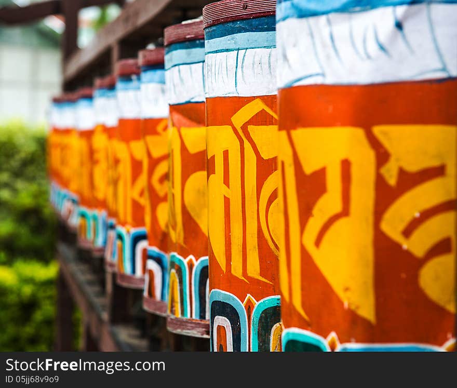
1. Depth order question: does the wooden beam at (94, 307) come after the cylindrical drum at (187, 181) going away from the camera?
Yes.
2. Quick one: depth of pixel (380, 29)? Round it.
Approx. 5 feet.
3. Pixel (371, 44) is how far from the camera? Round it.
Approx. 5 feet.
4. Can you tell how far pixel (408, 88) is from the camera? Round it.
Approx. 5 feet.
5. What is the distance between the camera and pixel (376, 273)? Round it.
Approx. 5 feet.
